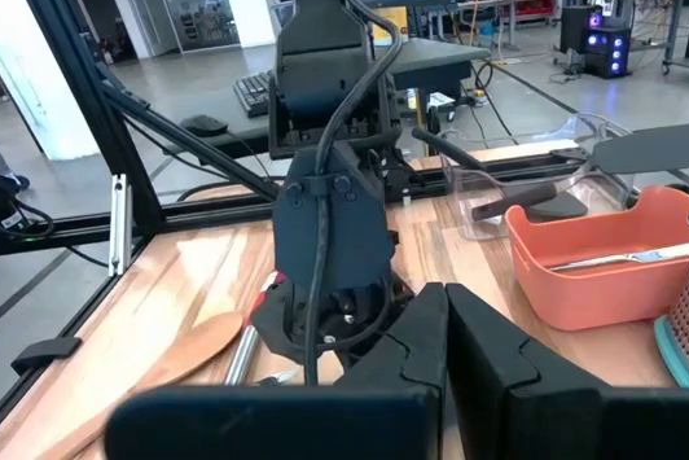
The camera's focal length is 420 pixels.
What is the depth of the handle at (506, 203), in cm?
55.4
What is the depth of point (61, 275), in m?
2.28
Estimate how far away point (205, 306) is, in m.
0.51
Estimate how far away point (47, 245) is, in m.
0.68
